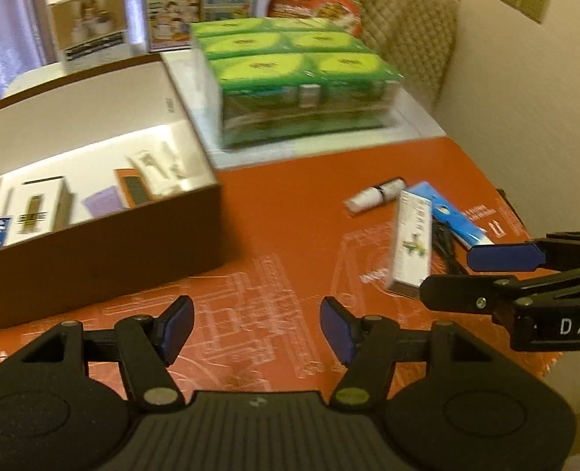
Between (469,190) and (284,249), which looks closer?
(284,249)

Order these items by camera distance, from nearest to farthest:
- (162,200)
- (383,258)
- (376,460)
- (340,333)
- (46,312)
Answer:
(376,460) < (340,333) < (162,200) < (46,312) < (383,258)

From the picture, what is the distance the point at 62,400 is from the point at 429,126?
1.958 ft

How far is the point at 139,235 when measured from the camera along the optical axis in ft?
0.735

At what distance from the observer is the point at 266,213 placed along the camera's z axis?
0.366m

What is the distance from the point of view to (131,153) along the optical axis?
386 millimetres

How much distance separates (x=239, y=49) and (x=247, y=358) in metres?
0.388

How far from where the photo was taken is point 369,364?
0.249ft

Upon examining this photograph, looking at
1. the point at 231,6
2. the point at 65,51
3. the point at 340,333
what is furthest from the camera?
the point at 231,6

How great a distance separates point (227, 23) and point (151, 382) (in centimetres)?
55.1

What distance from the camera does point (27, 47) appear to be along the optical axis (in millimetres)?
945

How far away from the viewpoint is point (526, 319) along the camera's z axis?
0.101 m

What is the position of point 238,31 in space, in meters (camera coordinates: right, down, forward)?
(-0.074, -0.319, 0.436)

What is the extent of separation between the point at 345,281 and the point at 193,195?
18.2 cm

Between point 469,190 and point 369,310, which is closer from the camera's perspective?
point 369,310

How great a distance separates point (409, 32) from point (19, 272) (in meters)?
0.980

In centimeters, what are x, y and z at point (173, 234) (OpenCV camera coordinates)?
(-9.0, 0.0, 24.2)

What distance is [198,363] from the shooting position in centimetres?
26.0

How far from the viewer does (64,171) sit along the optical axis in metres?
0.352

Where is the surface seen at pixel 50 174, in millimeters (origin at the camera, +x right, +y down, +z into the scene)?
(-317, -79, 345)

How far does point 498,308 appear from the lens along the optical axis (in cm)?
12.4

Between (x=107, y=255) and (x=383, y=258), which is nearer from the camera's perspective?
(x=107, y=255)

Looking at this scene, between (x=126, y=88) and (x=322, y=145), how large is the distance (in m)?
0.275
